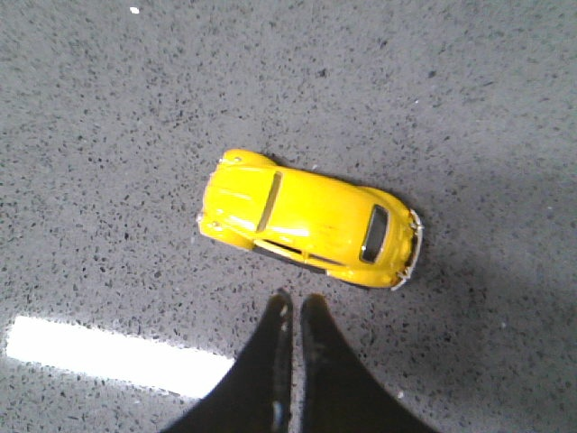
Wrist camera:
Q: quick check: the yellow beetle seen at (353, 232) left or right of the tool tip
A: Right
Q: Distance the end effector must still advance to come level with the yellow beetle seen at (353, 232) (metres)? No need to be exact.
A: 0.08m
